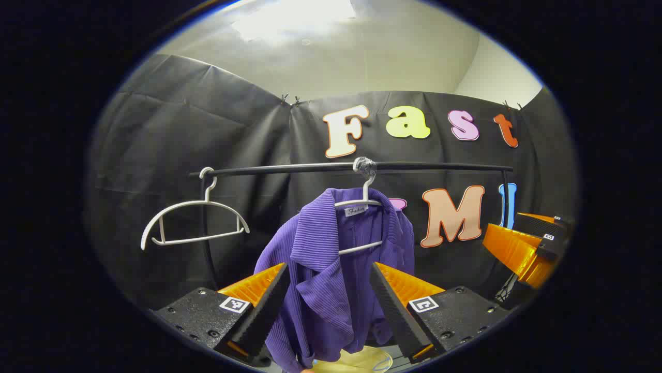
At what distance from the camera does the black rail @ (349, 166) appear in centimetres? 29.3
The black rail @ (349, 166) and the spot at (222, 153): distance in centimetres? 56.8
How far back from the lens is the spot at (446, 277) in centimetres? 53.2
